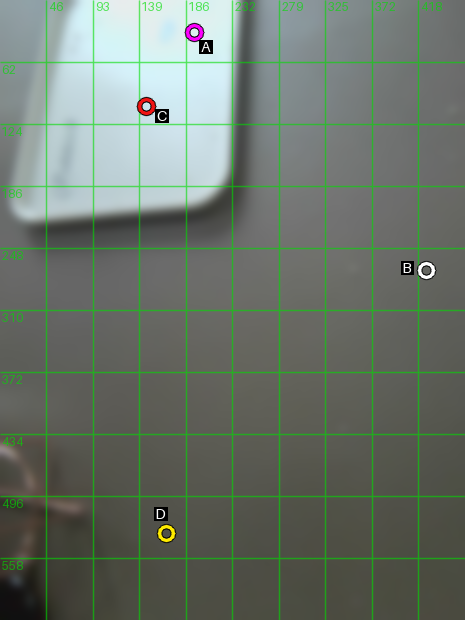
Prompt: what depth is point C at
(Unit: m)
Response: 0.426 m.

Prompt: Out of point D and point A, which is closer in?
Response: Point D.

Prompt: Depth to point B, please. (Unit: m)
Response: 0.310 m.

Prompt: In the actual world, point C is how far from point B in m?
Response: 0.296 m.

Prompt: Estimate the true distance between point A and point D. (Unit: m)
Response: 0.440 m.

